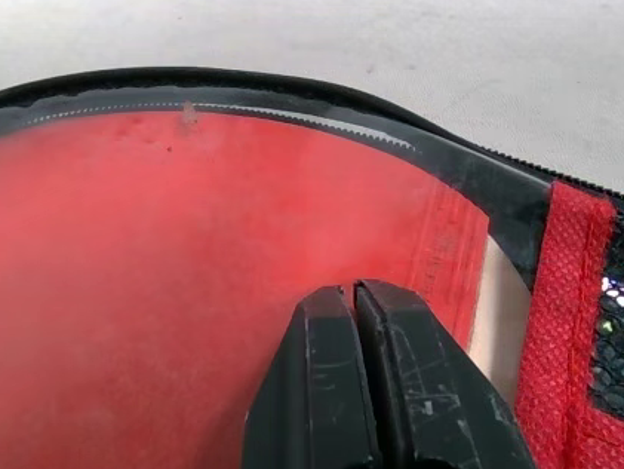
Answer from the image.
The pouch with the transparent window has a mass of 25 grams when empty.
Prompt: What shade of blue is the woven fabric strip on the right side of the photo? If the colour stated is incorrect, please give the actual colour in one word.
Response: Red

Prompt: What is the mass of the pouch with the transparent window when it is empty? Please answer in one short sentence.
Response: The pouch has a mass of 25 grams when empty.

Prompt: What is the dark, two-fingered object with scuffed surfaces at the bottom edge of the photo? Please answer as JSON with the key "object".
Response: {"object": "gripper"}

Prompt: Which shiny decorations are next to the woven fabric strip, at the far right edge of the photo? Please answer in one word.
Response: Sequins

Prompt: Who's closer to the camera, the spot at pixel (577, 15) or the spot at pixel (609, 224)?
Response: the spot at pixel (609, 224)

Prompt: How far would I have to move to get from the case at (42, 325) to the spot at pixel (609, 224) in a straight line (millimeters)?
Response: approx. 111 millimetres

